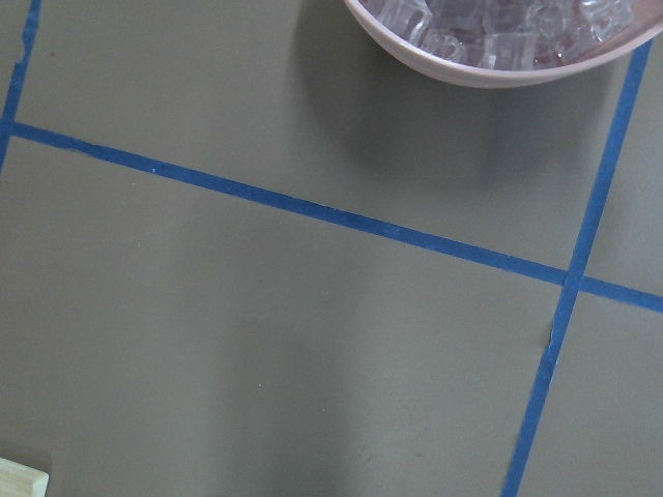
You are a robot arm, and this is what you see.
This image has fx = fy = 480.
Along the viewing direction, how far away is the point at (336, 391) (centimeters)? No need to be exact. About 32 cm.
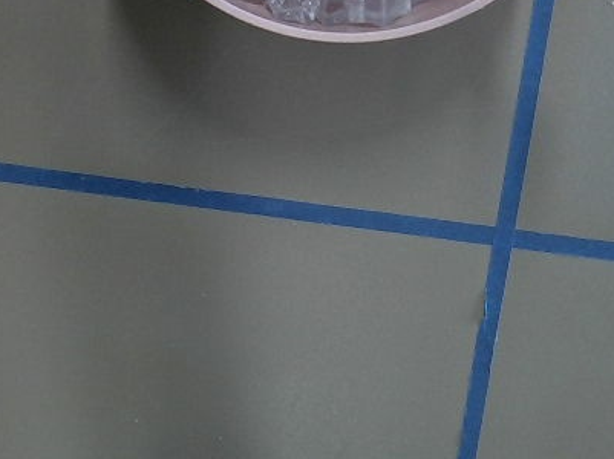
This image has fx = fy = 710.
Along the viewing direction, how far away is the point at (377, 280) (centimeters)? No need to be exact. About 38 cm.
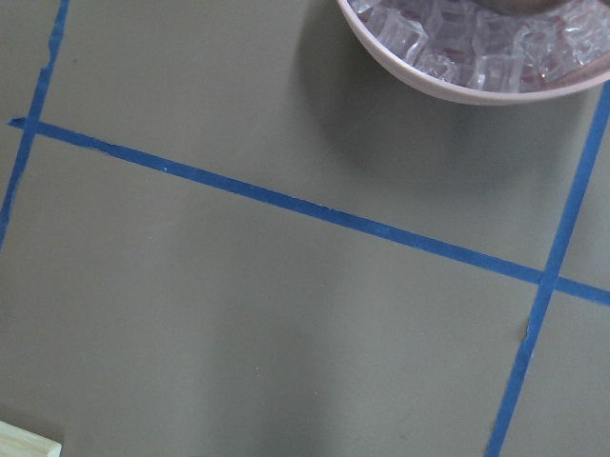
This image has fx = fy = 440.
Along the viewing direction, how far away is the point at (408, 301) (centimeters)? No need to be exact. About 32 cm.
